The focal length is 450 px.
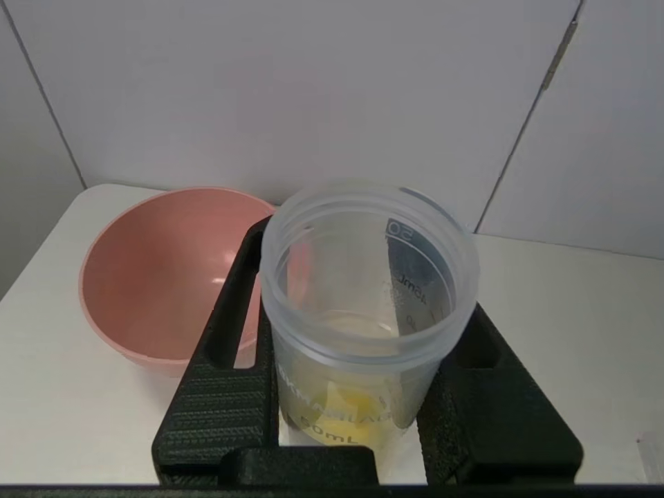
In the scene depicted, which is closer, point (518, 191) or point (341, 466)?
point (341, 466)

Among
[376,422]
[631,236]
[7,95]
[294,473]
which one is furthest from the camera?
[631,236]

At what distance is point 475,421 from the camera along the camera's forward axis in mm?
71

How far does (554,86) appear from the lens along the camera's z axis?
323 millimetres

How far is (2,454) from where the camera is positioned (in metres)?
0.287

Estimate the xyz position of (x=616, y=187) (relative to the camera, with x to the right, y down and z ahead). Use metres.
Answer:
(0.234, -0.051, 0.385)

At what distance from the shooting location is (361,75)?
330 mm

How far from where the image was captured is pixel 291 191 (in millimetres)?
429

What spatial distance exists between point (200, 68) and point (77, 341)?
0.788ft

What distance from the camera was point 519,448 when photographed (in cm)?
6.8

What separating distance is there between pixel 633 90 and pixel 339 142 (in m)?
0.210

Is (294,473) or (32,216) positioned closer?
(294,473)

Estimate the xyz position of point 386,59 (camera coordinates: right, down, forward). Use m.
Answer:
(0.038, -0.135, 0.320)

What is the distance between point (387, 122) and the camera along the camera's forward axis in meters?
0.359

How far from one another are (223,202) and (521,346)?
0.268 m

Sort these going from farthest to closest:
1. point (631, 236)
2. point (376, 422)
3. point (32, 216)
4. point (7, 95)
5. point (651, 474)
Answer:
point (32, 216), point (631, 236), point (7, 95), point (651, 474), point (376, 422)

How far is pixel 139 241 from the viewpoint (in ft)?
1.093

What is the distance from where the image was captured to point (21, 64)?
1.144 feet

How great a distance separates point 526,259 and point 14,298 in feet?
1.517

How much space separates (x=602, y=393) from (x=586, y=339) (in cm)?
4.5

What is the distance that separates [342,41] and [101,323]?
0.252 m

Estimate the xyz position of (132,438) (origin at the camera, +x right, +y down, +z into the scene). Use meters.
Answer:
(-0.140, 0.133, 0.303)

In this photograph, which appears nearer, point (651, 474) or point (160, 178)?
point (651, 474)
